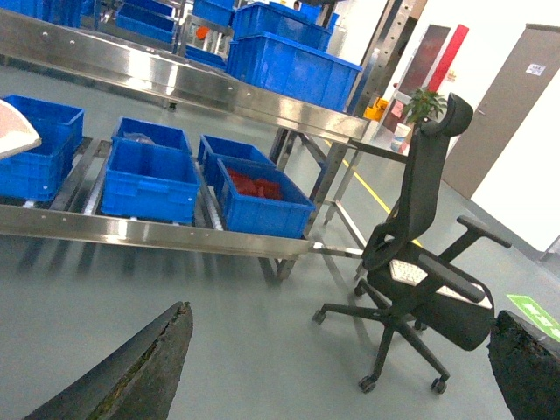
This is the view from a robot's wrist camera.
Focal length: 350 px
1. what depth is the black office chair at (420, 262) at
122.2 cm
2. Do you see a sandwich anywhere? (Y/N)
N
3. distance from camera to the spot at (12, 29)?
85.8 cm
